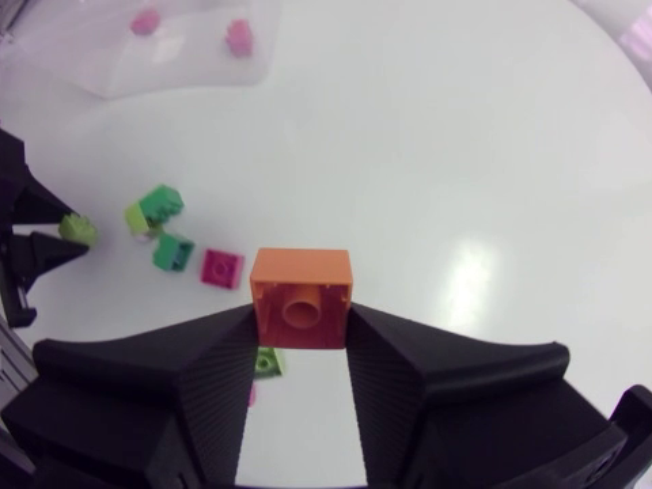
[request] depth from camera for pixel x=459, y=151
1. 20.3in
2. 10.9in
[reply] 2. 10.9in
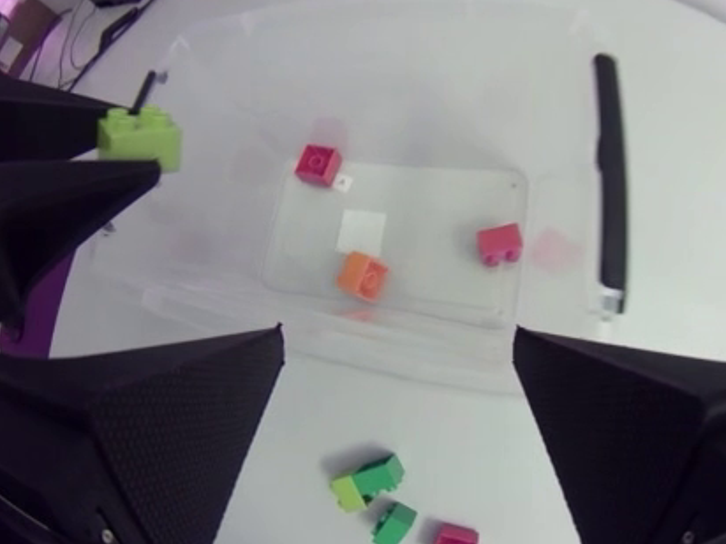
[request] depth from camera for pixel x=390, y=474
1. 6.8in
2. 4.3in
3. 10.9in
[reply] 3. 10.9in
